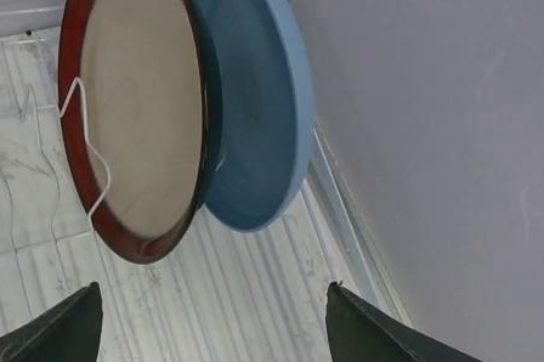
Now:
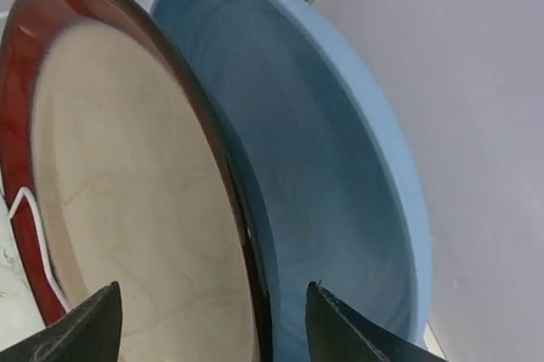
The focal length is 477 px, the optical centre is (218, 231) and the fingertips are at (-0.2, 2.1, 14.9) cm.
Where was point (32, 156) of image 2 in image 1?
[81, 68]
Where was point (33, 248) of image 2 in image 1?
[79, 122]
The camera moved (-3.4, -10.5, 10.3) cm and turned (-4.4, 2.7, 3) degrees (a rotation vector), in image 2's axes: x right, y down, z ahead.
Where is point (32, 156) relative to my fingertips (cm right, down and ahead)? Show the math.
Same point in image 1: (81, 68)
Lens distortion: small
Corrected for the turn = (81, 68) rotated by (4.4, -2.7, -3) degrees = (42, 31)
Shift in y = 31 - 156 = -125 px
Pixels from centre = 31 - 231 = -200 px
Depth = (focal length * move down - pixels from centre * move ahead) / shift = (477 * (-10.5) - (-200) * 10.3) / (-125) = (-5008.5 - (-2060)) / (-125) = -2948.5 / (-125) = 23.6 cm
Right of the camera = (x - centre x) * depth / focal length = (32 - 218) * 23.6 / 477 = -9.2 cm
Down from the camera = (y - centre y) * depth / focal length = (156 - 231) * 23.6 / 477 = -3.7 cm
From the fingertips = (right, down, depth) - fingertips = (-9.2, -3.7, 23.6) - (-0.2, 2.1, 14.9) = (-9.0, -5.8, 8.7) cm
Between the fingers? no
